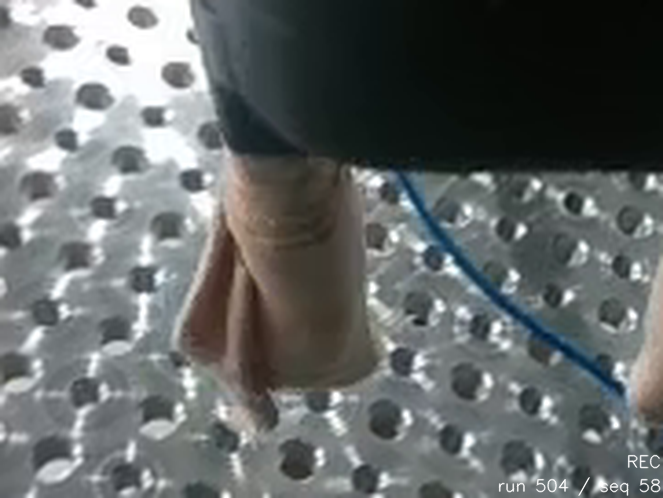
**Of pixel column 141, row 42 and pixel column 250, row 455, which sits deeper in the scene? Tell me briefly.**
Pixel column 141, row 42.

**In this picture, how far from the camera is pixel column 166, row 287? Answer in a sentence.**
Its depth is about 23.7cm.

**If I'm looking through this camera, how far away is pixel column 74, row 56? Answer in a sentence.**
The camera is 27.0cm from pixel column 74, row 56.

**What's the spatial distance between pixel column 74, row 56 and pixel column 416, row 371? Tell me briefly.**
About 11.1cm apart.

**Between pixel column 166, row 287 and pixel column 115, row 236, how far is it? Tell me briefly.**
1.7cm

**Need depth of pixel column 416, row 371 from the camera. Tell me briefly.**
Roughly 23.1cm from the viewpoint.

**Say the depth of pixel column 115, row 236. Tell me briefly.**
About 24.2cm from the camera.

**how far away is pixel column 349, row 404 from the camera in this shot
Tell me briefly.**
Close to 22.5cm.

